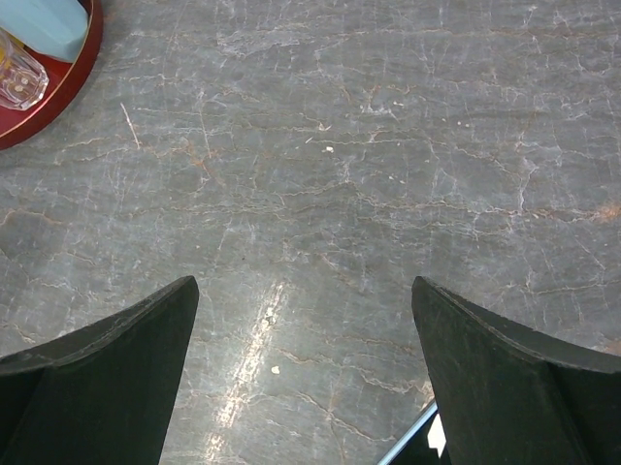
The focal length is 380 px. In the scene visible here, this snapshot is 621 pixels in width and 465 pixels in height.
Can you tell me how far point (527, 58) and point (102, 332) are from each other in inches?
15.33

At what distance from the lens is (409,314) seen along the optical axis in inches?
11.98

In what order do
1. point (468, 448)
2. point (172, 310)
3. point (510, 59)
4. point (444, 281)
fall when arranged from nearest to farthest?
point (468, 448) → point (172, 310) → point (444, 281) → point (510, 59)

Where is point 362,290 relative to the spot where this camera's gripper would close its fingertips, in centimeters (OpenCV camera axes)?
(4.7, 2.7, 16.9)

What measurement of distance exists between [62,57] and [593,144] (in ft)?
1.813

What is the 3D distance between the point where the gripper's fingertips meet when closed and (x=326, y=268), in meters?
0.181

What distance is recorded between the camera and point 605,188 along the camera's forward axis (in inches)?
11.58

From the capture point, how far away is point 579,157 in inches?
11.97

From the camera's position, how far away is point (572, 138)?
309 millimetres

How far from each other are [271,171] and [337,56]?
136 mm

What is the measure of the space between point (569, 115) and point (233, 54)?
1.081 feet

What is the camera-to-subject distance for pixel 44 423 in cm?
6.4

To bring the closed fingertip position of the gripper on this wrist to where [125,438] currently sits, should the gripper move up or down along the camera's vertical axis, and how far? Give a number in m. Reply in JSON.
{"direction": "down", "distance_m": 0.030}

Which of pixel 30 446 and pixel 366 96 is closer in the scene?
pixel 30 446

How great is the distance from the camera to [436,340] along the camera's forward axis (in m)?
0.122

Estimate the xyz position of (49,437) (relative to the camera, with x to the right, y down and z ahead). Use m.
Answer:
(-0.046, 0.036, 0.066)

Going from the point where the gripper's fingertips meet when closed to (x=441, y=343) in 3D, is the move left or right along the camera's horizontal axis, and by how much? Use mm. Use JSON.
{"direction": "right", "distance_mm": 43}

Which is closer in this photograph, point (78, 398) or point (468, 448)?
point (78, 398)

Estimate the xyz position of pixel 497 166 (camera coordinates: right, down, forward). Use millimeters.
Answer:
(159, -57, 317)

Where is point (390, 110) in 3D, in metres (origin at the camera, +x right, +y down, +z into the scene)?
(0.076, -0.114, 0.352)

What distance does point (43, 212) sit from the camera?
0.417 meters

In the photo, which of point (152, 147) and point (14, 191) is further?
point (14, 191)

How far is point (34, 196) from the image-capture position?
42.6 cm

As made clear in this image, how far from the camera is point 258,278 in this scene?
0.341 meters

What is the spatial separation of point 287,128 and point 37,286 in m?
0.310

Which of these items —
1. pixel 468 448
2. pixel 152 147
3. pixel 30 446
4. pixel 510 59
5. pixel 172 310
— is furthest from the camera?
pixel 152 147

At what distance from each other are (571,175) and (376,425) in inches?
9.91
